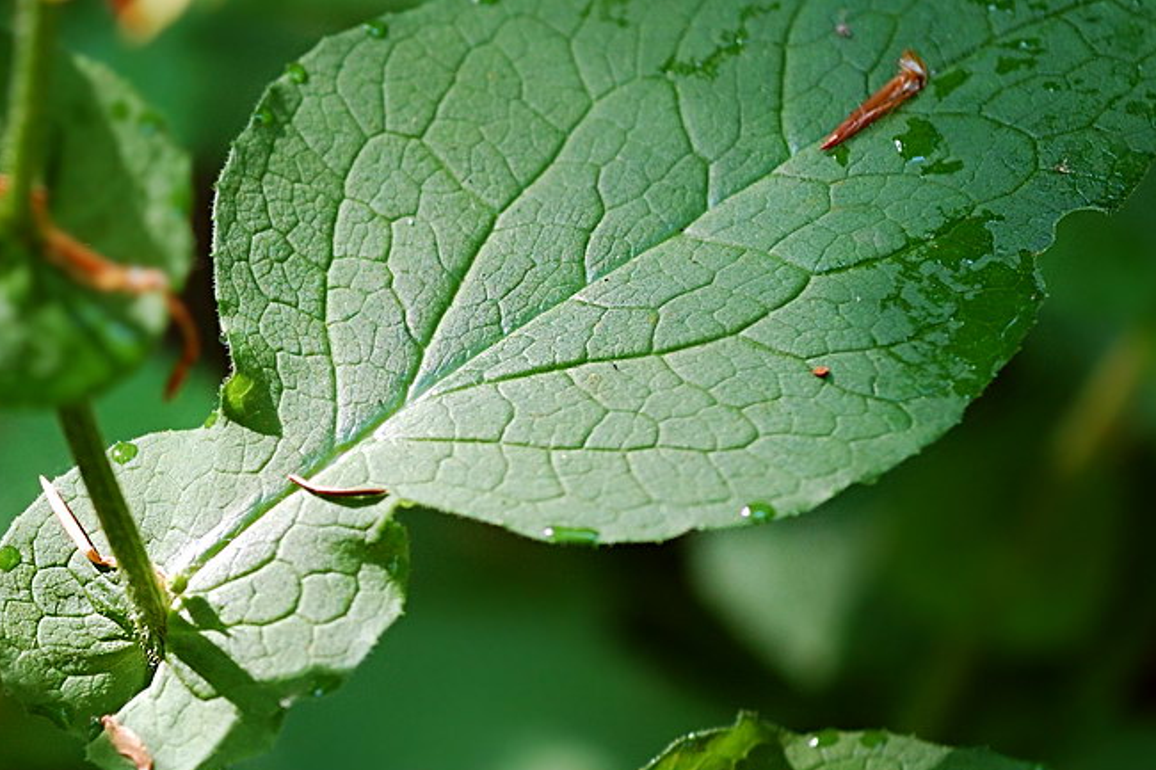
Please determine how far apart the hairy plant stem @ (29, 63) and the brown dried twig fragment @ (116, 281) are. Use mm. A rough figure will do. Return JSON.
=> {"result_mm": 19}
